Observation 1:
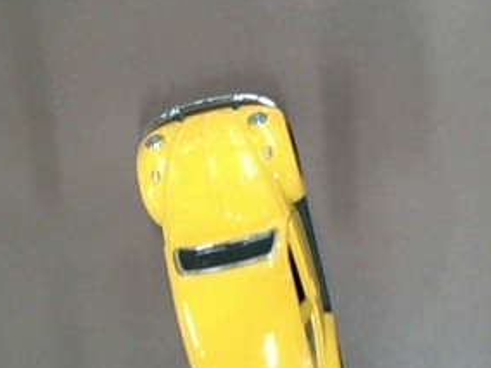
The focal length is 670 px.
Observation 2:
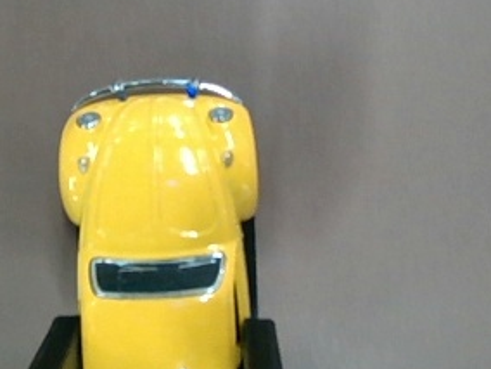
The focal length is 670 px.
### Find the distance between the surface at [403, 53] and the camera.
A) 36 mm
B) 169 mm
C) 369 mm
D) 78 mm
B) 169 mm

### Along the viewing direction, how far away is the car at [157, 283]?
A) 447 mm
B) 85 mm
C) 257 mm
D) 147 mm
D) 147 mm

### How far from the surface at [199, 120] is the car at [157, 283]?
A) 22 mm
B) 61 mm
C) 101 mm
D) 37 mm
D) 37 mm

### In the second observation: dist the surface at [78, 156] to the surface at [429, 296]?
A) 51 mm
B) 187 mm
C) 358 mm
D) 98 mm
D) 98 mm

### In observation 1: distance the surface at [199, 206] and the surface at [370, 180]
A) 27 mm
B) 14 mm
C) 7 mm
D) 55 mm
D) 55 mm

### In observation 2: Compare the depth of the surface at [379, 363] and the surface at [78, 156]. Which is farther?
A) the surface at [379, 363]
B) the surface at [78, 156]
A) the surface at [379, 363]

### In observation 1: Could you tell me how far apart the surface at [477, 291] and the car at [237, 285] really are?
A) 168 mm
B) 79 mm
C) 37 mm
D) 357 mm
B) 79 mm

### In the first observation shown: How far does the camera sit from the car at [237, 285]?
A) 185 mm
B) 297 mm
A) 185 mm

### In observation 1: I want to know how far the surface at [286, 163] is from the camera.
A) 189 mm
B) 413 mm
A) 189 mm

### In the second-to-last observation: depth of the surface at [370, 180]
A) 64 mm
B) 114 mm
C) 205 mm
C) 205 mm

